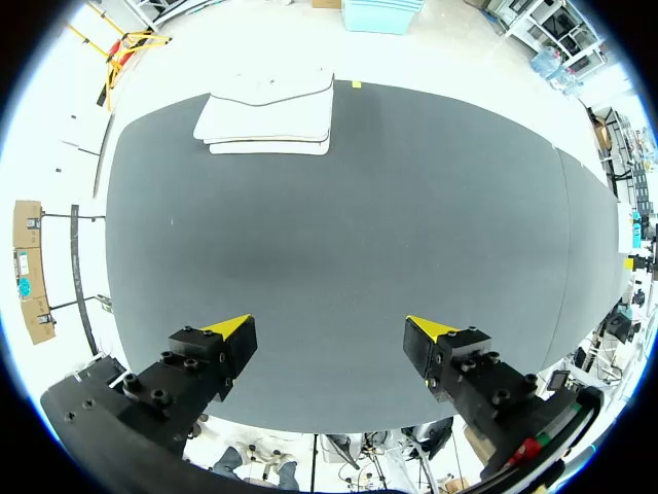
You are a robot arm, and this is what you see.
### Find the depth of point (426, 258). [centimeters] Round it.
32 cm

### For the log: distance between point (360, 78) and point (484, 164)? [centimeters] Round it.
28 cm

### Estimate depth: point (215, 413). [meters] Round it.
0.33 m

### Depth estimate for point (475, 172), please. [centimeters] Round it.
31 cm

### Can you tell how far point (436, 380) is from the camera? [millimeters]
72 mm

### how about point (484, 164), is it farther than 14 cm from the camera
yes

